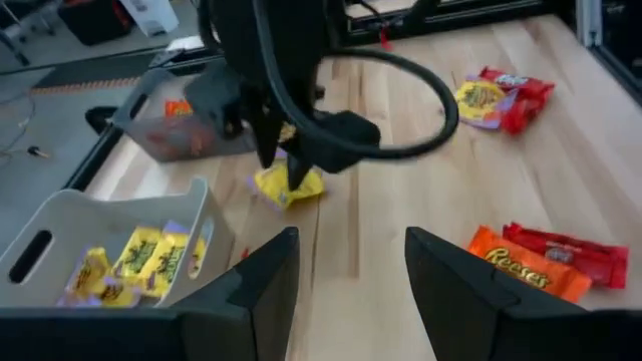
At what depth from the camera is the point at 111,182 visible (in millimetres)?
472

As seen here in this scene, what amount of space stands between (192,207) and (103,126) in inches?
13.91

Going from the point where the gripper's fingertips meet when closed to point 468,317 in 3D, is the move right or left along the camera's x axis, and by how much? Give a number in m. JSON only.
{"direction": "right", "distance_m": 0.021}

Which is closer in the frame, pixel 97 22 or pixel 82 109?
pixel 82 109

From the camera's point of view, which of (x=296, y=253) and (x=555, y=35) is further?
(x=555, y=35)

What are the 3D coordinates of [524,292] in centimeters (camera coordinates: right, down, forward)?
(3.9, 2.1, 6.3)

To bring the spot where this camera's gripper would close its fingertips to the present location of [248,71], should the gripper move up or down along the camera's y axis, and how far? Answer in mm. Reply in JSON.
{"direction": "up", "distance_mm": 83}

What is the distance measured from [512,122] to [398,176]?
139 mm

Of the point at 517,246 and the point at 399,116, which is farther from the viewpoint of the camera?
the point at 399,116

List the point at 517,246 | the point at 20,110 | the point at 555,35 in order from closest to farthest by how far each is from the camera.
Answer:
the point at 517,246
the point at 555,35
the point at 20,110

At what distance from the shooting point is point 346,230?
0.338 meters

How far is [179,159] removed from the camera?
0.465m

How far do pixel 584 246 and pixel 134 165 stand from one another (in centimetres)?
54.9

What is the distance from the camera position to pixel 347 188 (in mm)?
373

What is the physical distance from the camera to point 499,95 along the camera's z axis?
0.398 metres

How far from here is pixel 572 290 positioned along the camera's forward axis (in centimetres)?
23.9

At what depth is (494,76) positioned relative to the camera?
0.421m

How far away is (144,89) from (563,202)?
1.866ft

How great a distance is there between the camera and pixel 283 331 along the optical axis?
0.083 metres

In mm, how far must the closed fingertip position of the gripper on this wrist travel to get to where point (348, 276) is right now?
207

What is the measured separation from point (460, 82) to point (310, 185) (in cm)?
26.4

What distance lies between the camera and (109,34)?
3.401 metres

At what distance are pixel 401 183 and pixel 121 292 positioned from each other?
0.314 metres

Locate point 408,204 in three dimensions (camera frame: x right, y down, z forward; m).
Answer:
(0.089, 0.022, 0.342)

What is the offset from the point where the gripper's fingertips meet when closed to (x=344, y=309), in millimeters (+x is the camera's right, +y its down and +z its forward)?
(8, 92, 176)

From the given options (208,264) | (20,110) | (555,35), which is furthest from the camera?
(20,110)

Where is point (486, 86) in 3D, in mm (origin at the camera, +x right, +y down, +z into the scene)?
(208, -124, 413)
